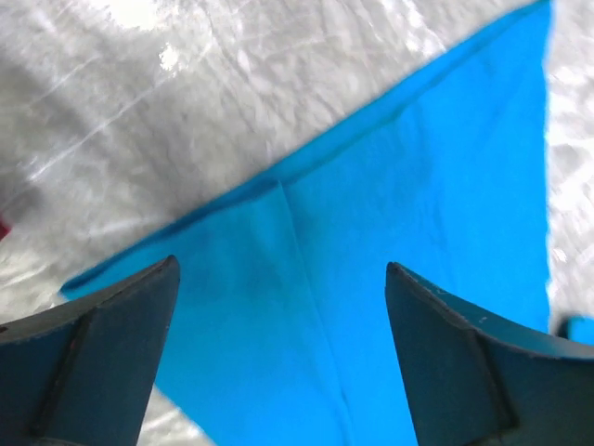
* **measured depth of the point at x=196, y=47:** 17 centimetres
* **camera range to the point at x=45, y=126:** 16 centimetres
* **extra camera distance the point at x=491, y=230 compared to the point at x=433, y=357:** 20 centimetres
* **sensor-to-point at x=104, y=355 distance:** 9 centimetres
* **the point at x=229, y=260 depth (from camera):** 21 centimetres
